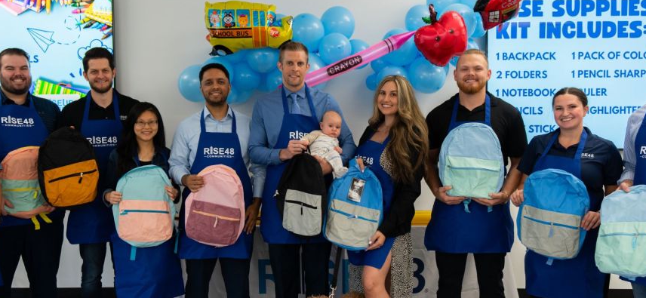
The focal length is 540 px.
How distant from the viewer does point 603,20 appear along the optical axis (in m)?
4.03

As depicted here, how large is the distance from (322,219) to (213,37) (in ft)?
5.11

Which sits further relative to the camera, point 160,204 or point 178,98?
point 178,98

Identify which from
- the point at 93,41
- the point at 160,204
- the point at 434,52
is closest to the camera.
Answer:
the point at 160,204

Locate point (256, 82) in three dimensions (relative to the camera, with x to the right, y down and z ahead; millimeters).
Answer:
(-464, -466, 3762)

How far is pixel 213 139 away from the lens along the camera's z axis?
304 cm

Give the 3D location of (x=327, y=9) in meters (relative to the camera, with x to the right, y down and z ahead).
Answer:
(0.03, -1.07, 4.13)

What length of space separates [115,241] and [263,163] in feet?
3.04

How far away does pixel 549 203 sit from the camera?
2.50 metres

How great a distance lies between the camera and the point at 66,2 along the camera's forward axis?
403 cm

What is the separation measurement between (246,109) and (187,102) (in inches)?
18.7

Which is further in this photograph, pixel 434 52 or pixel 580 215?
pixel 434 52

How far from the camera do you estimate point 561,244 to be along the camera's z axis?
2.48 m

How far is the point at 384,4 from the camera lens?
162 inches

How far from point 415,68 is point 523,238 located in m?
1.52

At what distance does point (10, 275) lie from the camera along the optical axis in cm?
317

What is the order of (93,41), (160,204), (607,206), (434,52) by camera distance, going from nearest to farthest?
(607,206) < (160,204) < (434,52) < (93,41)

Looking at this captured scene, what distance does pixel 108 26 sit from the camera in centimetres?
405

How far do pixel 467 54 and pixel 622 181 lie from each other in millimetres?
976

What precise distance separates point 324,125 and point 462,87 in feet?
2.57

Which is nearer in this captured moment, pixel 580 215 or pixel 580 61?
pixel 580 215

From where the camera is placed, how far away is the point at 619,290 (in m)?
4.22

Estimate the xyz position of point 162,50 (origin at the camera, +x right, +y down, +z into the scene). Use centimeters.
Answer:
(-125, -76, 415)
